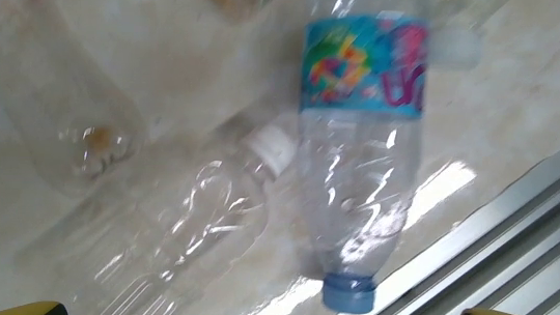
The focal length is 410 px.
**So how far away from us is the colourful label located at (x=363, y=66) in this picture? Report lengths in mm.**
Close to 201 mm.

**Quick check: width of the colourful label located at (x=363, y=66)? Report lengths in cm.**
Approximately 6.3 cm.

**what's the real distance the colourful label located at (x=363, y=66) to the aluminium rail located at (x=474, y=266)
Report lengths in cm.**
Approximately 18.0 cm.

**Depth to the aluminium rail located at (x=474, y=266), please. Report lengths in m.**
Maybe 0.290 m.

